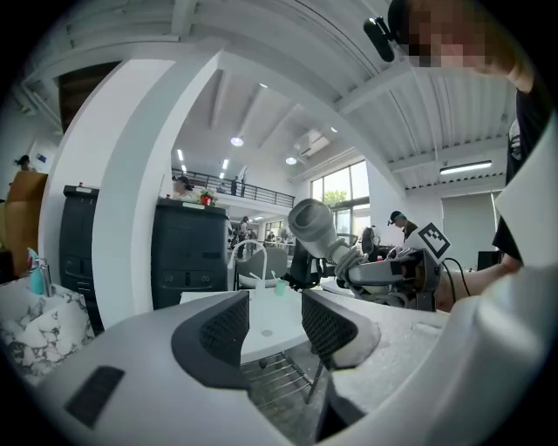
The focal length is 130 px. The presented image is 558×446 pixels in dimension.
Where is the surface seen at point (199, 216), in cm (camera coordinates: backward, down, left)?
(-78.3, -4.9, 51.1)

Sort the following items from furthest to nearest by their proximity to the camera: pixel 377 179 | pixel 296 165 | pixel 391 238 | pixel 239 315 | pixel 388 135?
pixel 296 165, pixel 377 179, pixel 391 238, pixel 388 135, pixel 239 315

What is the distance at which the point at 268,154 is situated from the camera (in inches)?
248.20

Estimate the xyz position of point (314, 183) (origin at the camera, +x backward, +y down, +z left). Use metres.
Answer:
(-7.413, -2.395, -2.148)

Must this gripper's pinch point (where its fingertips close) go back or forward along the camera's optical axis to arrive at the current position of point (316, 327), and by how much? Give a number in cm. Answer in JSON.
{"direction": "back", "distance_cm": 3.4}

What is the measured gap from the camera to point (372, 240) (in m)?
2.867

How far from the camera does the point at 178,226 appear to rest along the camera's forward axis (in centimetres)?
70.3

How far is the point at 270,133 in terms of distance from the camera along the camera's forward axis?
4.803 m

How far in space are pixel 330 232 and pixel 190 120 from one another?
6.467 m

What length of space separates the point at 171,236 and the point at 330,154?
20.516 ft

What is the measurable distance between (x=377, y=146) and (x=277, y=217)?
6045mm

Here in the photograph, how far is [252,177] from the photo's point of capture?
21.915ft

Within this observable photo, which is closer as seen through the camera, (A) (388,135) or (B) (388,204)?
(A) (388,135)

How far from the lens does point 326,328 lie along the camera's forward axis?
0.065 m

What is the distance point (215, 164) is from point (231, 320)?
6998 millimetres

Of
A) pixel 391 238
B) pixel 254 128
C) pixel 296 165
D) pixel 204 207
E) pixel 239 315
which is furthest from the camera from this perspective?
pixel 296 165

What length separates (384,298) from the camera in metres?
0.150

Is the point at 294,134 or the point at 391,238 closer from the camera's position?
the point at 391,238

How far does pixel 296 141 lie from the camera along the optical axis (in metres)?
5.233

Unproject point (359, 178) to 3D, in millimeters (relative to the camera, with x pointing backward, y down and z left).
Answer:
(-4984, -1982, -3531)

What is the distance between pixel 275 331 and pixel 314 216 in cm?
56.1

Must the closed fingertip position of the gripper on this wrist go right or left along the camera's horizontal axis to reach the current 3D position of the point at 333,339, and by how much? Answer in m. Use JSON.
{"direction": "right", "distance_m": 0.024}

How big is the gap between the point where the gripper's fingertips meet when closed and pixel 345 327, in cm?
6.4

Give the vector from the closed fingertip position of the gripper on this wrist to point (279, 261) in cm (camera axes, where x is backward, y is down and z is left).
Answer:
(-96.1, 26.3, -0.6)

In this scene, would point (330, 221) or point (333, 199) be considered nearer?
point (330, 221)

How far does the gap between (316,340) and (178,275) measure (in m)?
0.911

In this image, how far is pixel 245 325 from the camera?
0.288ft
